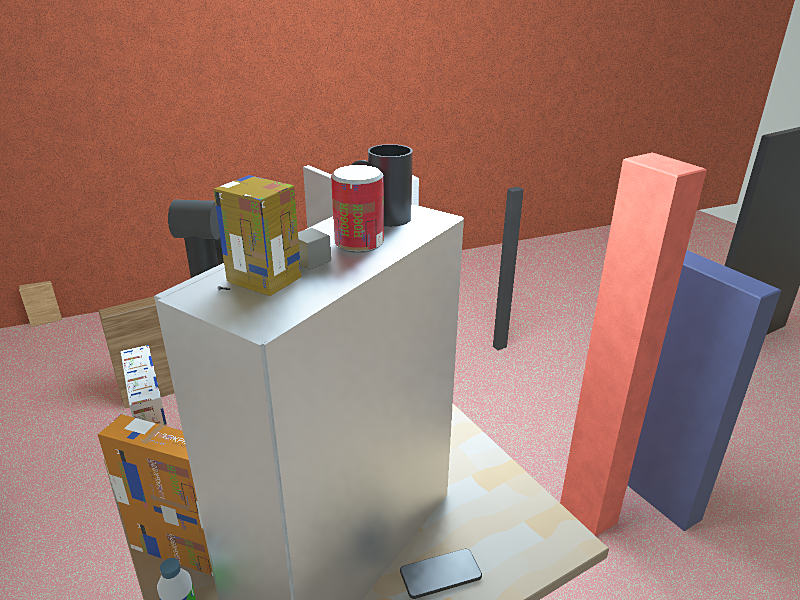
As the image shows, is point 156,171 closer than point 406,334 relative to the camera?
No

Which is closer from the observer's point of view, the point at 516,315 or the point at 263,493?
the point at 263,493

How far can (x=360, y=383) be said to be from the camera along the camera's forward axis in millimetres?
908

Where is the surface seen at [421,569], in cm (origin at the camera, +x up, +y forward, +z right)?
(-50.2, 117.6, 4.0)

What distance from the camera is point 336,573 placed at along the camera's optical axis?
1.016 meters

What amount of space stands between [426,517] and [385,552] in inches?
5.88

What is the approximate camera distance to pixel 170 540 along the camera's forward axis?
45.73 inches

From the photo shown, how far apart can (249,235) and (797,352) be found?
3.508m

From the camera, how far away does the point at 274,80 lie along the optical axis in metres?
3.482

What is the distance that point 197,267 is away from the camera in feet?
3.718

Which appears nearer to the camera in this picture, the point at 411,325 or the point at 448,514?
the point at 411,325

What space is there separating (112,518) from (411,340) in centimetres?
192.2

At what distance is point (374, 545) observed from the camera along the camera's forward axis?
3.635ft

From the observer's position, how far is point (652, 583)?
2.153 meters

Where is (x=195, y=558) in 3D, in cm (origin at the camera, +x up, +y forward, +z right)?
(-47.6, 116.2, -37.7)

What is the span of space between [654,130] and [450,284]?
13.721 feet

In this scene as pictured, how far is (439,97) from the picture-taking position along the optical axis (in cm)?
389.2
